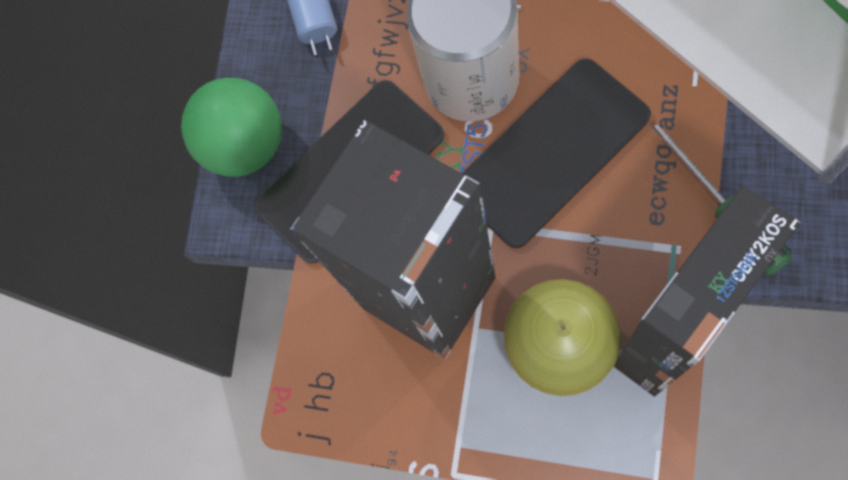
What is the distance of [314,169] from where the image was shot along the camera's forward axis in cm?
70.3

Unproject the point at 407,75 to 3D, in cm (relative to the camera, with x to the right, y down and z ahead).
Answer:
(-1.3, -12.9, 72.4)

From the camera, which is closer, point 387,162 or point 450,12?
point 387,162

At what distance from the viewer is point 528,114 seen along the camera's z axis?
69.5 centimetres

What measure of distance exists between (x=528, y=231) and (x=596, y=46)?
16.0 centimetres

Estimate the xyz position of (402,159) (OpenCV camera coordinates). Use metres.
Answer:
(-0.011, -0.042, 0.475)

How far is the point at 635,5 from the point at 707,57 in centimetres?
6.9

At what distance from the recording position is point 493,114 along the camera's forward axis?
0.699 meters

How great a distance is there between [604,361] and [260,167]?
0.291m

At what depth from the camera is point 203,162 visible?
67.3 cm

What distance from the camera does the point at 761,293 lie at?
2.127ft

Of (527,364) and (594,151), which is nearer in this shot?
(527,364)

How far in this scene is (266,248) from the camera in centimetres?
69.9

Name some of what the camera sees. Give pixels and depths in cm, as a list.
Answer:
- phone (555, 150): 68.5 cm
- box (402, 237): 46.4 cm

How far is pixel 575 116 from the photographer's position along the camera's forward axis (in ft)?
2.264

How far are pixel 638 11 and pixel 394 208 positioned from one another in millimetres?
340

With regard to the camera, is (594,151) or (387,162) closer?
(387,162)

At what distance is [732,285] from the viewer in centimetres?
47.2
